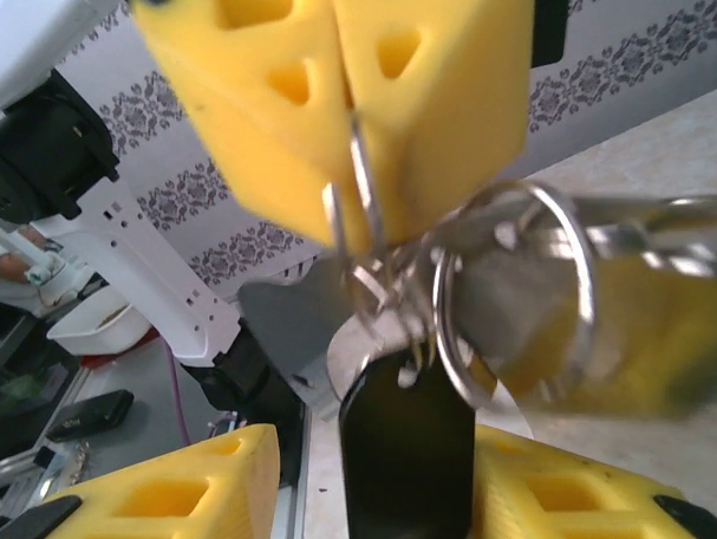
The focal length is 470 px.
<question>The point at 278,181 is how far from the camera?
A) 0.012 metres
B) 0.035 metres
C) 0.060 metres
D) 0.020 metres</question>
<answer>C</answer>
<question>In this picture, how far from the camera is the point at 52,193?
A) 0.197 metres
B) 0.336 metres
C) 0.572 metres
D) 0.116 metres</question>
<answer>B</answer>
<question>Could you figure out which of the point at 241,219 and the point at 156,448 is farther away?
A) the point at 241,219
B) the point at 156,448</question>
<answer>A</answer>
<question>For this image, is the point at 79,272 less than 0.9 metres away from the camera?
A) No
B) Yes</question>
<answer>A</answer>
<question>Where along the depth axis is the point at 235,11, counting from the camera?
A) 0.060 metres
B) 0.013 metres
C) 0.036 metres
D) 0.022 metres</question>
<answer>A</answer>
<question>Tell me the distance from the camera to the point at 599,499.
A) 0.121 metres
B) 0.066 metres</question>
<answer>B</answer>
